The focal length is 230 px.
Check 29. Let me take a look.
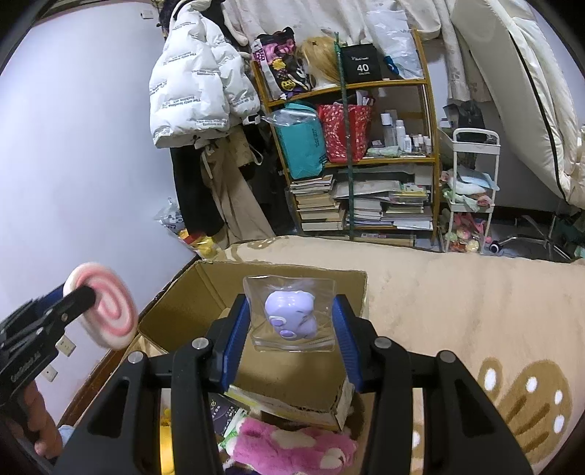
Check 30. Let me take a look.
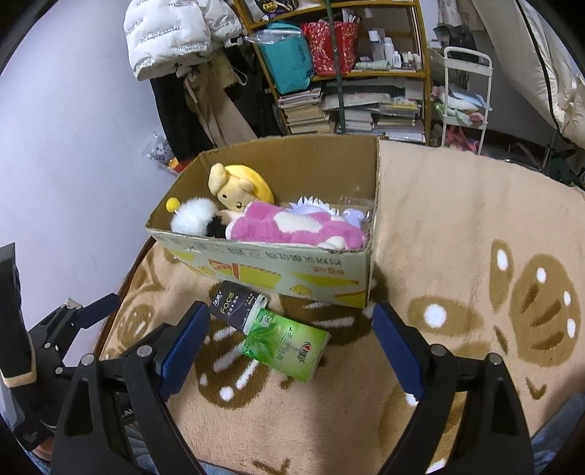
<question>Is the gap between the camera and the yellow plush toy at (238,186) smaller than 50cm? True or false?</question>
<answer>True.</answer>
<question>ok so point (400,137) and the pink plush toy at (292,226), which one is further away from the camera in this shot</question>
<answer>point (400,137)</answer>
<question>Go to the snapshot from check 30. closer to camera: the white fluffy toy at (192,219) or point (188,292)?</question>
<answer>white fluffy toy at (192,219)</answer>
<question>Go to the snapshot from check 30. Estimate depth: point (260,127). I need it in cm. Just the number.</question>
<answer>101.9</answer>
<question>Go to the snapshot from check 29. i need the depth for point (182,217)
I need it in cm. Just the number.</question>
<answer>98.8</answer>
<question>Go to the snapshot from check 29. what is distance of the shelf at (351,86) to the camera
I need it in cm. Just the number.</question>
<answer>67.9</answer>
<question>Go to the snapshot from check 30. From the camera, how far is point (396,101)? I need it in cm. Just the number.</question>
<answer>76.5</answer>
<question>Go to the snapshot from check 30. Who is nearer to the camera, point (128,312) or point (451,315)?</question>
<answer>point (451,315)</answer>
